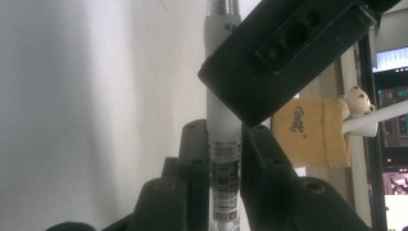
- Tell me how far into the scene the spot at pixel (24, 181) sits, measured from the camera. Answer in millimeters. Just the number.
= 87
- What is the Euclidean distance between the pen at (222, 181) and the spot at pixel (342, 203)? Answer in millimeters. Just the number.
= 35
- Which is farther from the spot the photo was taken from, the pen at (222, 181) or the spot at pixel (342, 203)?
= pen at (222, 181)
- Which one is less deep in the scene, the spot at pixel (185, 109) or the spot at pixel (78, 211)?
= spot at pixel (78, 211)
- Would the spot at pixel (119, 24) be farther from the viewpoint than the spot at pixel (348, 124)? Write 1 for yes and 0 for no.
= 0
- What's the camera depth reading for the spot at pixel (212, 122)? Answer in millimeters. Just the number.
= 83
- What is the Euclidean distance between the spot at pixel (212, 122) and the spot at pixel (119, 24)? Answer in millimeters. Just the number.
= 78
